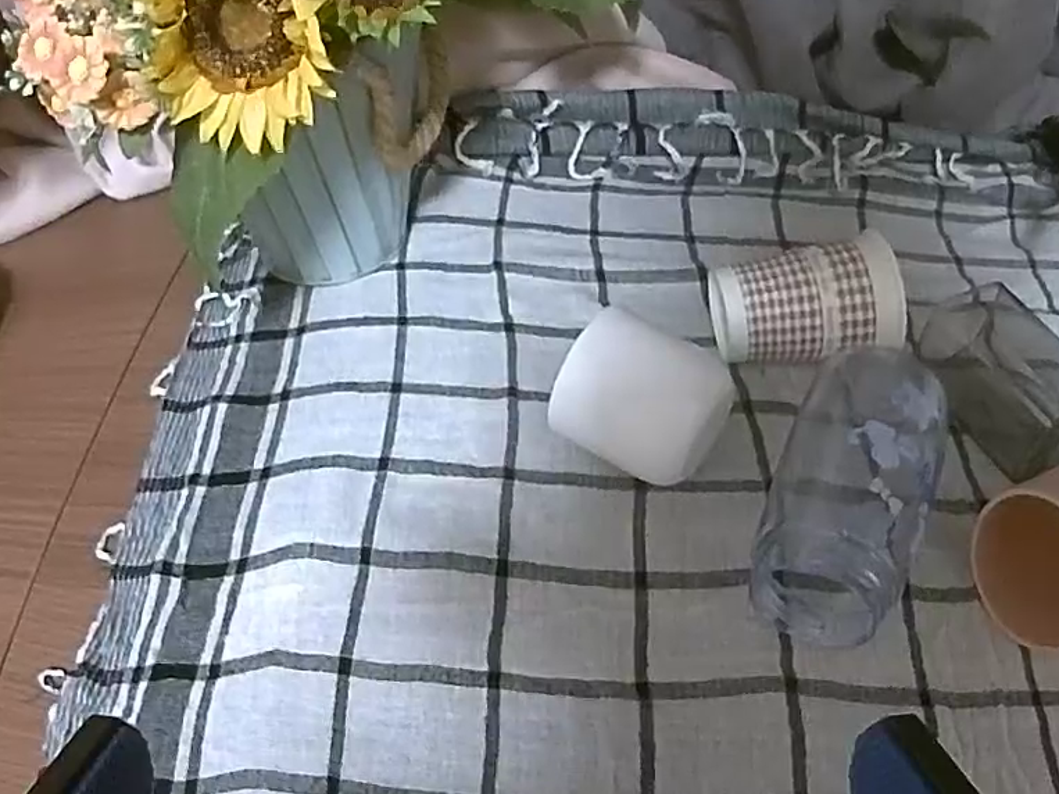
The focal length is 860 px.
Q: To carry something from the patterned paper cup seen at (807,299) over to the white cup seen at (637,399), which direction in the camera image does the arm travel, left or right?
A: left
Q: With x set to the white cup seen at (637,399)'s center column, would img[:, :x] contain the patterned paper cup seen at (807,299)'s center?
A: no
